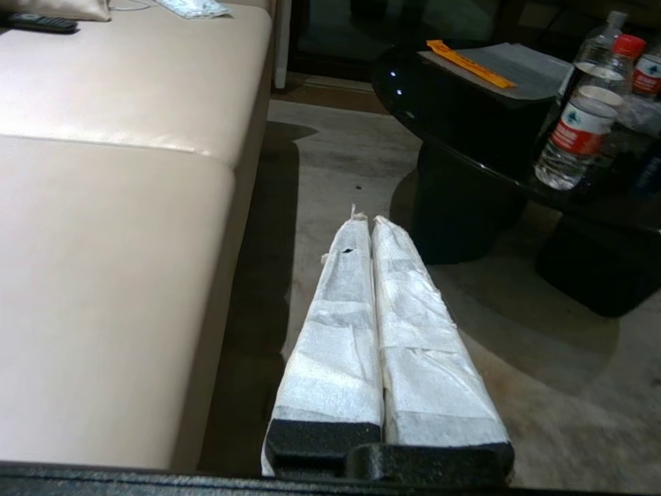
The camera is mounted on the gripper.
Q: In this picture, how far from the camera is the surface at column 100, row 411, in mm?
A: approx. 318 millimeters
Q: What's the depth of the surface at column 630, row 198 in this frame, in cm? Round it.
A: approx. 72 centimeters
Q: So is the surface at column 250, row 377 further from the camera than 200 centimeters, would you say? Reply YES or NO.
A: NO
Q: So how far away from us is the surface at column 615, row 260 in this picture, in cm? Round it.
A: approx. 105 centimeters
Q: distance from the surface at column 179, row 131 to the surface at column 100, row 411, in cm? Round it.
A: approx. 47 centimeters
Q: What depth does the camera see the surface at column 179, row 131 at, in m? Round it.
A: approx. 0.68 meters
